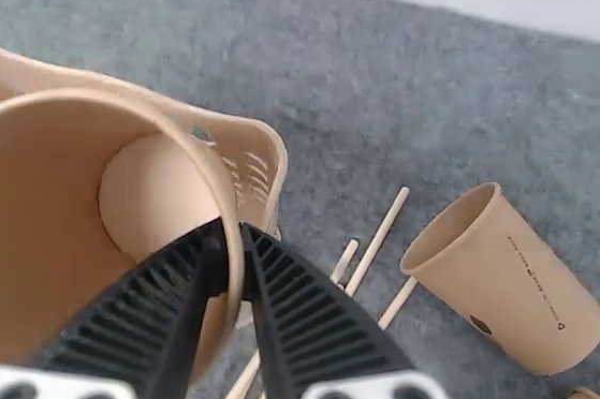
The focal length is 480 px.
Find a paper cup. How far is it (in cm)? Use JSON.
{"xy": [477, 256], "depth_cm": 24.7}
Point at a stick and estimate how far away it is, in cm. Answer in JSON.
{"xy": [386, 224], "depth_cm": 31.8}
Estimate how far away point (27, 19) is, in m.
0.39
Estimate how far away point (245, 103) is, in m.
0.36
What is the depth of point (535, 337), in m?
0.25
